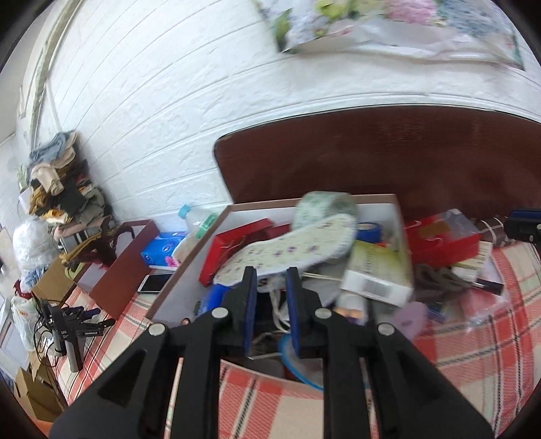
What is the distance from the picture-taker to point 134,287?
41.0cm

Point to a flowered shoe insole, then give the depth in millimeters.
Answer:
[291,250], 182 millimeters

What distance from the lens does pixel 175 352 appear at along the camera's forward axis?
2.46 inches

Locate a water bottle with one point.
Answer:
(196, 220)

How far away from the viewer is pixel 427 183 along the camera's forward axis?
0.238 meters

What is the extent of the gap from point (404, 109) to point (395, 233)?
0.162m

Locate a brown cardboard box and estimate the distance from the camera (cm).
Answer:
(159,297), 22.4 cm

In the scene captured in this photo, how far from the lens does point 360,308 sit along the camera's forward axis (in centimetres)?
14.5

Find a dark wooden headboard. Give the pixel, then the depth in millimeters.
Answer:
[389,155], 238 millimeters

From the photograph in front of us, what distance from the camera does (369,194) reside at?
263 mm

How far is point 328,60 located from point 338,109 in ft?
0.238

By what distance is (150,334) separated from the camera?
0.200 feet

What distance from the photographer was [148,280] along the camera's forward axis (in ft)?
1.402

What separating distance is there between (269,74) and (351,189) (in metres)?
0.203

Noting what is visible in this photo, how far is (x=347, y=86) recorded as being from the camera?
0.218 meters

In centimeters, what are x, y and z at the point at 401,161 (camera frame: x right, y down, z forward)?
(18.0, -8.2, 23.6)

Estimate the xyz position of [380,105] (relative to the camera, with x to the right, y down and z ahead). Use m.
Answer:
(0.139, -0.146, 0.206)

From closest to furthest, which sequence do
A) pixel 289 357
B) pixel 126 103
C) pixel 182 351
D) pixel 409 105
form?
pixel 182 351 < pixel 289 357 < pixel 409 105 < pixel 126 103

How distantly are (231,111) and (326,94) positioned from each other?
14.3cm

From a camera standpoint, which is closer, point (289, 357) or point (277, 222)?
point (289, 357)

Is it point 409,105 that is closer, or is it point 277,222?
point 409,105
